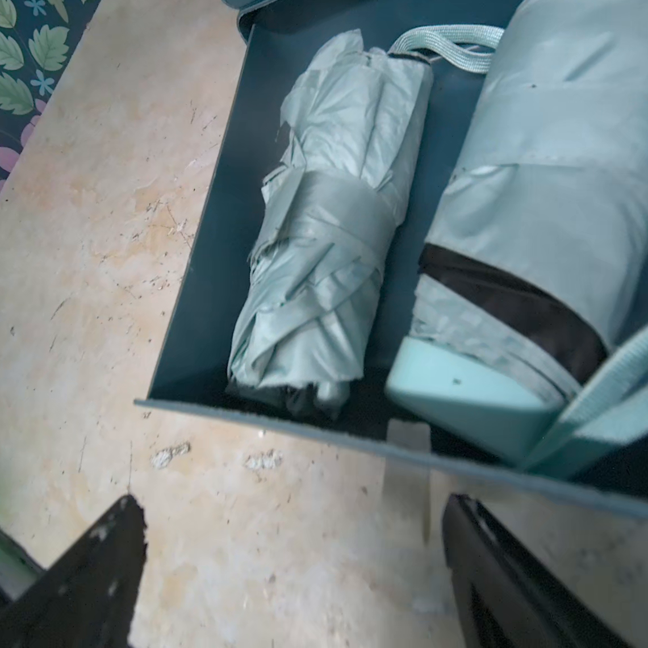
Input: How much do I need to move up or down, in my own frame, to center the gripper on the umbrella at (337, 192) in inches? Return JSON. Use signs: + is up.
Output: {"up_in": 2.2}
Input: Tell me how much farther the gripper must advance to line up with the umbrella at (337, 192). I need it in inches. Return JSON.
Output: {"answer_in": 3.4}
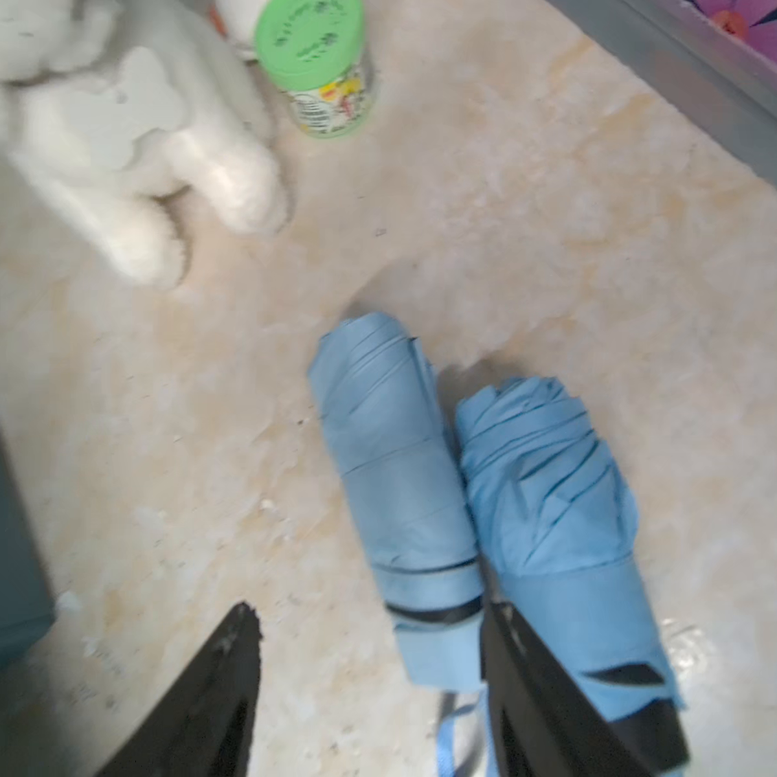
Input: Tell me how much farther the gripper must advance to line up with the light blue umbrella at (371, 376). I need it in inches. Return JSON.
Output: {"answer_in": 4.8}
